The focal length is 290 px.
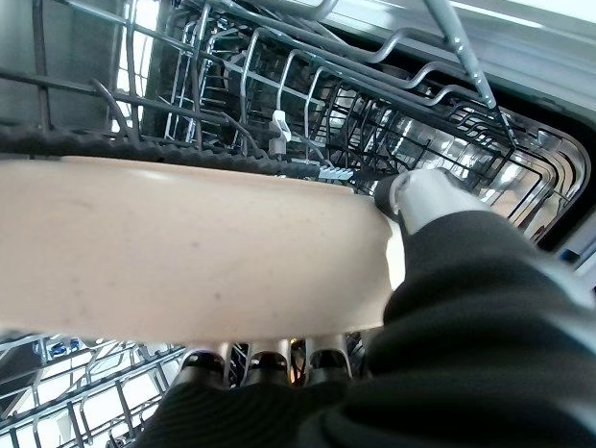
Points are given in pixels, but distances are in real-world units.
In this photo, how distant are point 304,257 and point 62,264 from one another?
59mm

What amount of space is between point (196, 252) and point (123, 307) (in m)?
0.021

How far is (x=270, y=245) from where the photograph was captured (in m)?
0.079

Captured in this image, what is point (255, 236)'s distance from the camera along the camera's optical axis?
7.9 centimetres

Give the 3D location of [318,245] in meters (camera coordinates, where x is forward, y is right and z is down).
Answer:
(0.083, 0.006, 0.006)

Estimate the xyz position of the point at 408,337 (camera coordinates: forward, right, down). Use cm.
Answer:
(5.1, 1.9, 2.0)

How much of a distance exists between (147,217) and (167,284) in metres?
0.017

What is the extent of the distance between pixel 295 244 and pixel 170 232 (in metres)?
0.032

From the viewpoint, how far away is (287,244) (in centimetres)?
8.1

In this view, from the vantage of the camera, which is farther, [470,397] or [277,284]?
[277,284]

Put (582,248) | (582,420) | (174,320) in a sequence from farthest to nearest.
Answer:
(582,248)
(174,320)
(582,420)

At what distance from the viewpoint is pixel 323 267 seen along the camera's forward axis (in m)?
0.083

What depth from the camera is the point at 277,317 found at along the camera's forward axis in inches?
3.15

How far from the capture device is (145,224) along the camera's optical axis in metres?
0.073

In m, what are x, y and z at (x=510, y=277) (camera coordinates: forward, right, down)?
(0.049, 0.035, 0.009)

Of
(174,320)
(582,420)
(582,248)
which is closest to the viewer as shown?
(582,420)

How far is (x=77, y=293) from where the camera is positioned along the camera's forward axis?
69 millimetres

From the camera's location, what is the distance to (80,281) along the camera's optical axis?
0.069m

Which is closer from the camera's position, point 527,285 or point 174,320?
point 527,285

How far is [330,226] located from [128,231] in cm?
5.3

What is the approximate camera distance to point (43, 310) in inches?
2.67

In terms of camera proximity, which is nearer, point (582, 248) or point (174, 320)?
point (174, 320)

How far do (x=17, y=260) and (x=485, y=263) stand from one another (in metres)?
0.100
